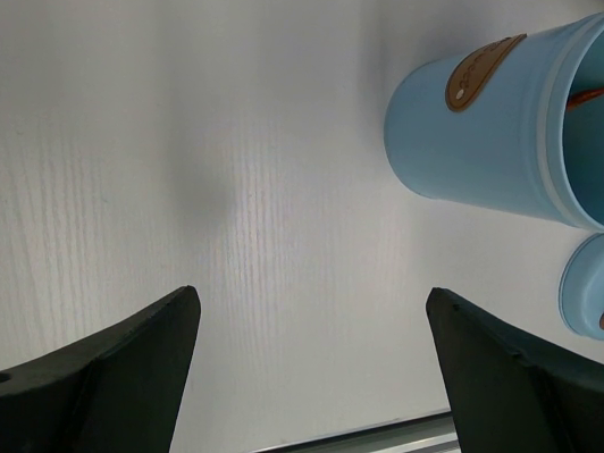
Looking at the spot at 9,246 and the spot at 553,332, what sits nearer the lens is the spot at 9,246.
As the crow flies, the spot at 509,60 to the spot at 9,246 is 0.298 meters.
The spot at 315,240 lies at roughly 0.323 meters from the camera.
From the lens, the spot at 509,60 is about 0.227 meters away.
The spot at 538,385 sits 0.075 meters from the camera.
